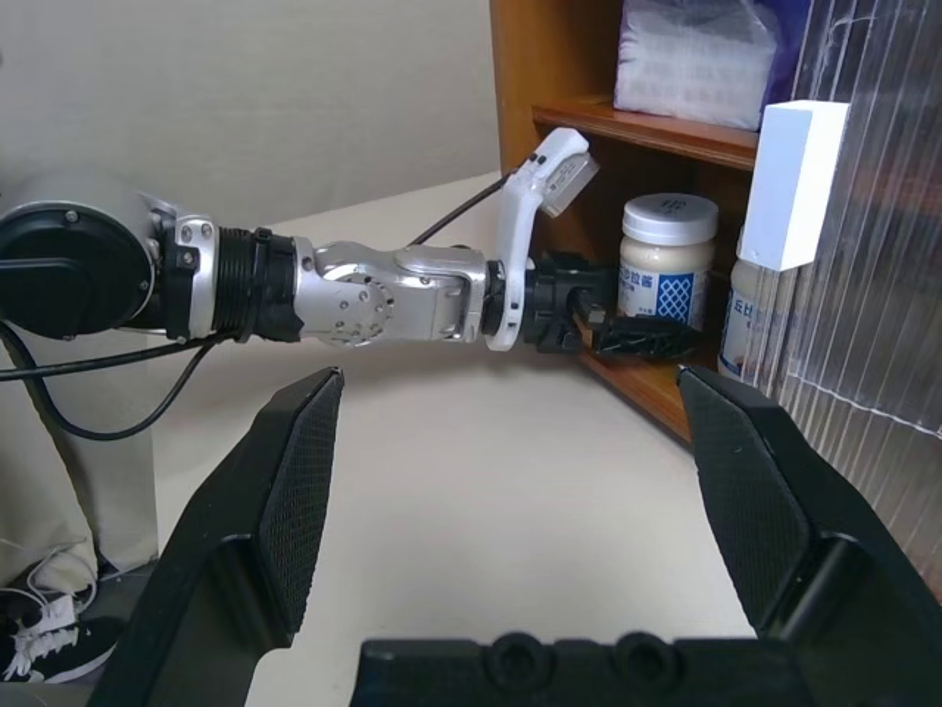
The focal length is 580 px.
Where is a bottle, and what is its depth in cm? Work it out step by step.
Location: (668, 229)
Edge pixels: (659, 315), (673, 194)
Size in pixels = √((673 - 659)² + (315 - 194)²) = 122 px
Real size ≈ 7.3 cm
Distance from the camera = focal length × real size / size in pixels = 580 × 7.3 / 122 = 34.7 cm
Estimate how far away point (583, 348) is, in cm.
37.6
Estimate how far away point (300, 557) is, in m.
0.081
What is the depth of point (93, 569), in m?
1.105
